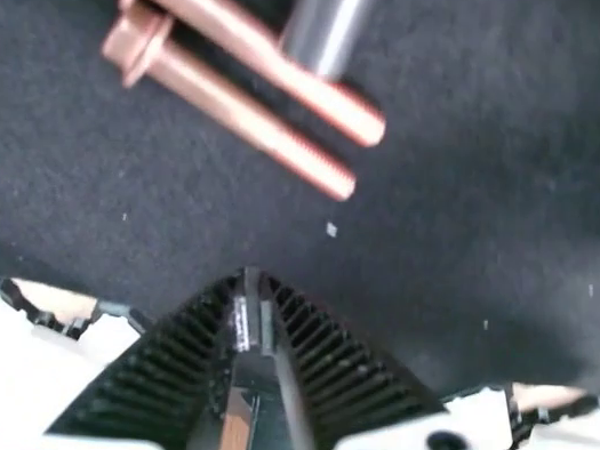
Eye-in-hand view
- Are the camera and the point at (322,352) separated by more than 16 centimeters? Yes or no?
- No.
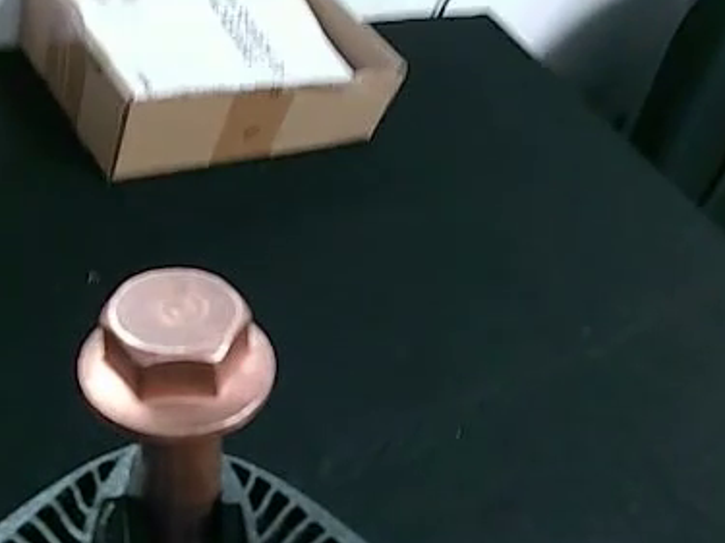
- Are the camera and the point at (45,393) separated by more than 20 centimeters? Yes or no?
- Yes.
